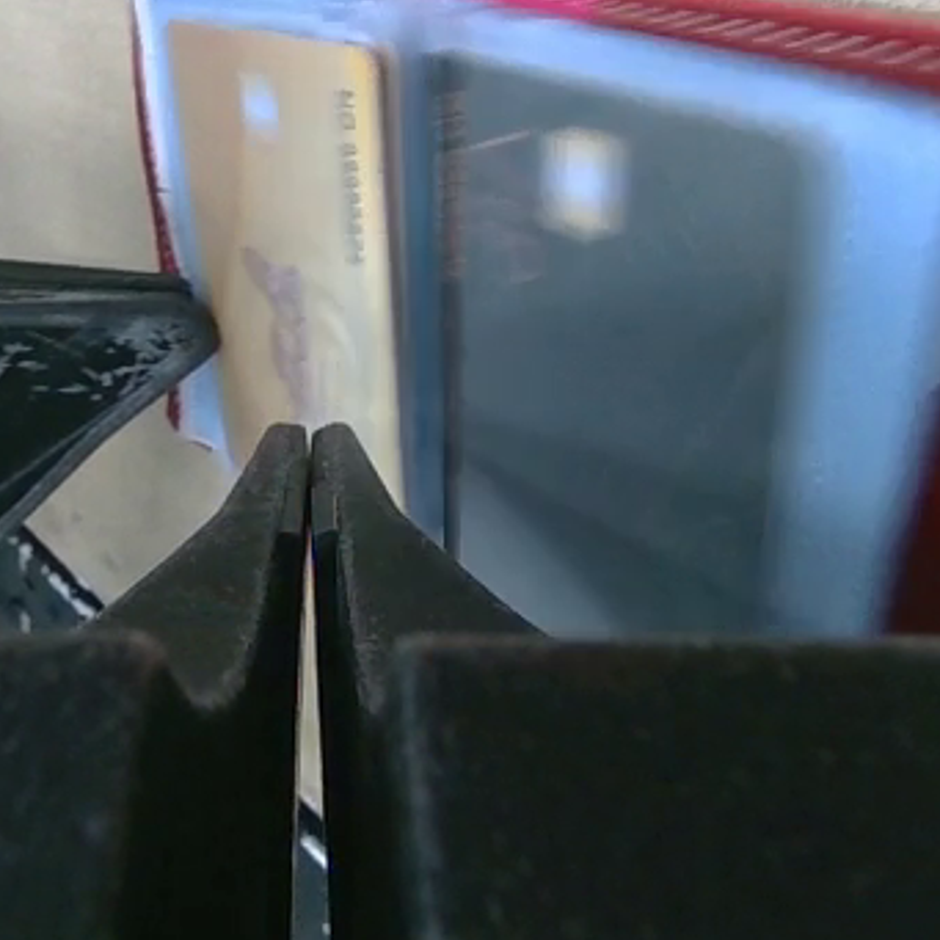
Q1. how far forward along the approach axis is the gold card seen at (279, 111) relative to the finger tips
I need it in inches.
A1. About 1.5 inches

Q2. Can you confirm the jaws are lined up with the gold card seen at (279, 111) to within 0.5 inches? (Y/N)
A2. N

